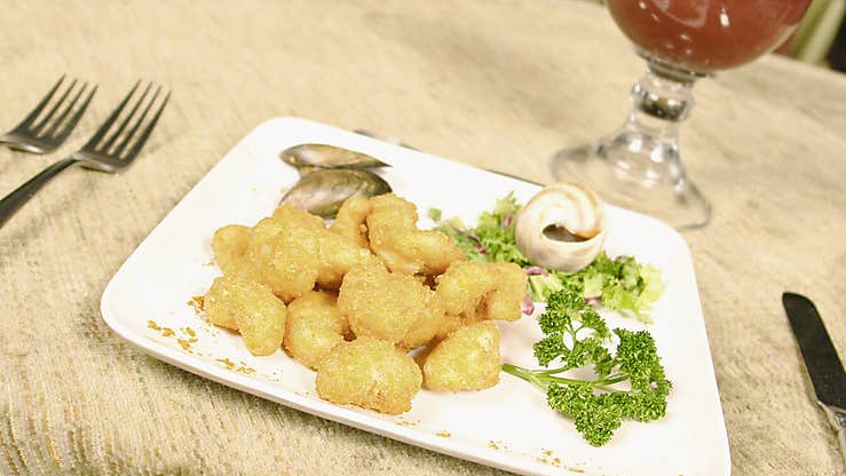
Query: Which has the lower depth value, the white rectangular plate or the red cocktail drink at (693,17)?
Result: The white rectangular plate.
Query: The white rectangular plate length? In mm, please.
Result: Approx. 247 millimetres.
